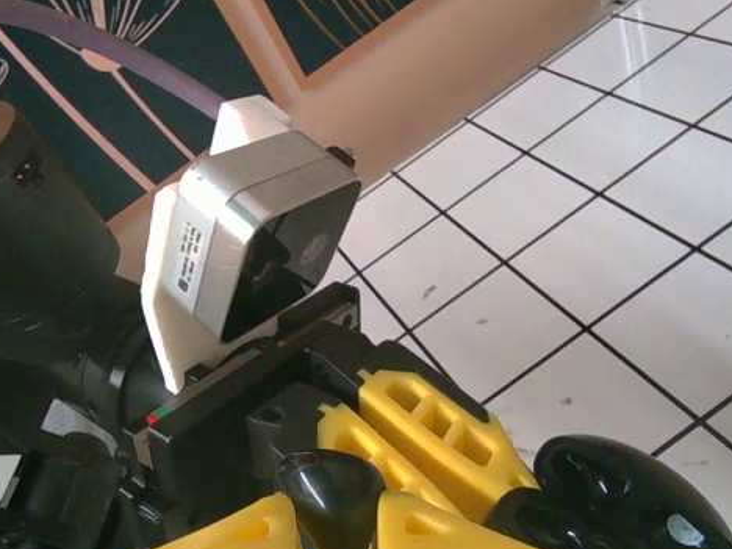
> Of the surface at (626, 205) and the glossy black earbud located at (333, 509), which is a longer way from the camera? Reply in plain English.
It's the surface at (626, 205).
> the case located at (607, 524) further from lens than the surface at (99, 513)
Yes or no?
no
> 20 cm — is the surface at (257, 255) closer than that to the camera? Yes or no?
yes
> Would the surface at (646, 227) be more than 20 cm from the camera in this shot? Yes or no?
yes
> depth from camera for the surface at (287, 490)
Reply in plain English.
8.8 cm.
